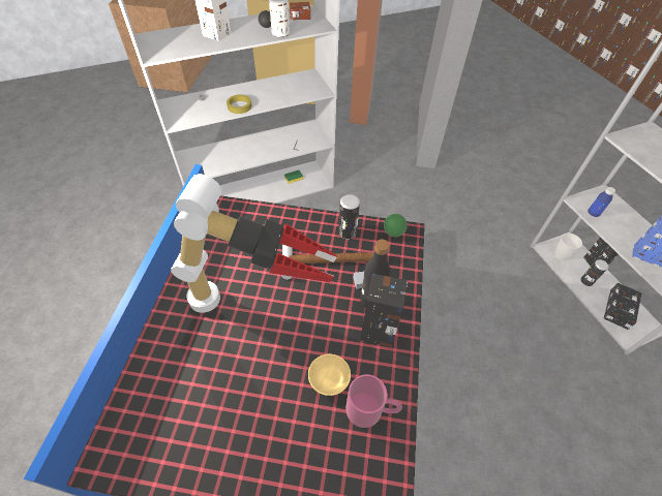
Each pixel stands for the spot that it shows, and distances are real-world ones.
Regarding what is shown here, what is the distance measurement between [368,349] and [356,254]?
26.6 cm

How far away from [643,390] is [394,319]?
1301 mm

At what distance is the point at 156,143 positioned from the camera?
241.3 centimetres

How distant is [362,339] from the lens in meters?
1.02

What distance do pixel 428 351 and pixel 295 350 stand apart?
0.83 meters

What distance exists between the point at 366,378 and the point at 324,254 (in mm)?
274

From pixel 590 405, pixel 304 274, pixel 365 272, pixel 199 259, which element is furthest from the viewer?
pixel 590 405

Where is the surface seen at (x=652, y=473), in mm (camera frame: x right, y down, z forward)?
(1076, 757, 1416)

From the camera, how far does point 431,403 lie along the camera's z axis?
154.4cm

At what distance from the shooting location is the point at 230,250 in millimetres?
1181

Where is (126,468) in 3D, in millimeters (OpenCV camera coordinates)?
(-407, 440, 843)

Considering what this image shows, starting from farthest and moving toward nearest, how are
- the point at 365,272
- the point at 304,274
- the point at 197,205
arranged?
the point at 365,272 → the point at 304,274 → the point at 197,205

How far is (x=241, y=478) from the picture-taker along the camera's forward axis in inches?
32.90

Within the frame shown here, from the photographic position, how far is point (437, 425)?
1.50 metres

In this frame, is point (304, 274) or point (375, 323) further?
point (375, 323)

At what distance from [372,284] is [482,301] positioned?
1.08 meters

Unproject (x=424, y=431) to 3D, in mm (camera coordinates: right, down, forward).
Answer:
(329, 645, 1484)

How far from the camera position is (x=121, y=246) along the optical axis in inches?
76.95

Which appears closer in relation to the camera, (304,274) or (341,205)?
(304,274)

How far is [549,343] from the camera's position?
66.93 inches

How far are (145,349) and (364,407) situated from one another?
52.8 centimetres

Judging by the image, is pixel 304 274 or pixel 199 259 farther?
pixel 199 259

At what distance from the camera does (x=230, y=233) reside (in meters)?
0.77
